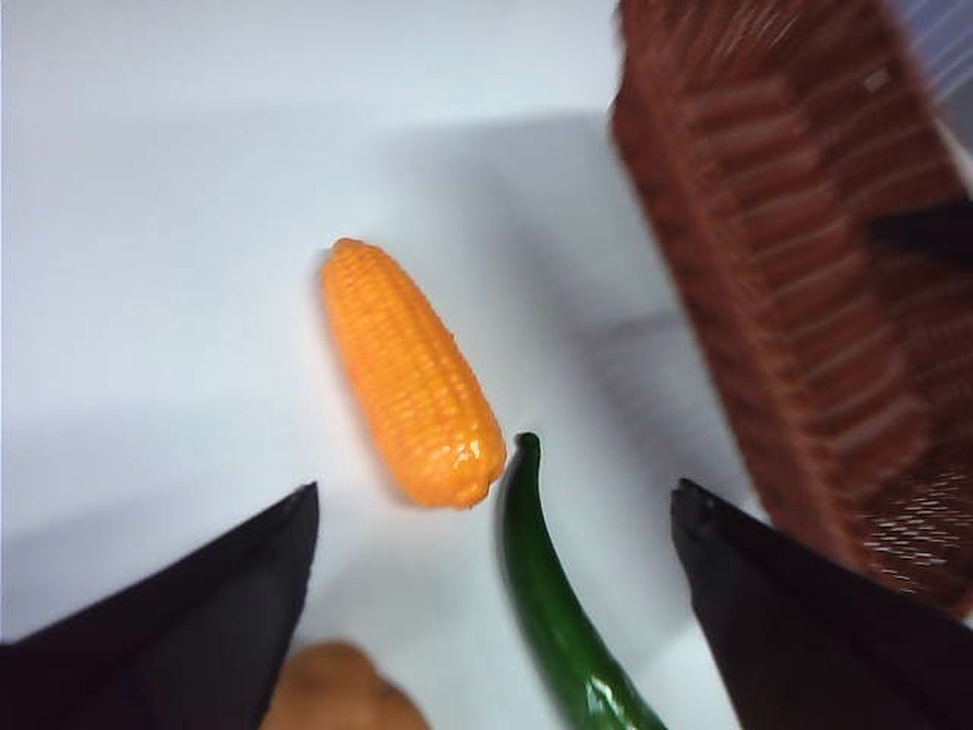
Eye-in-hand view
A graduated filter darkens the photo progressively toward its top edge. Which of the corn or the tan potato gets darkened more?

The corn

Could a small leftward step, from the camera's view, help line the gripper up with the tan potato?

Yes

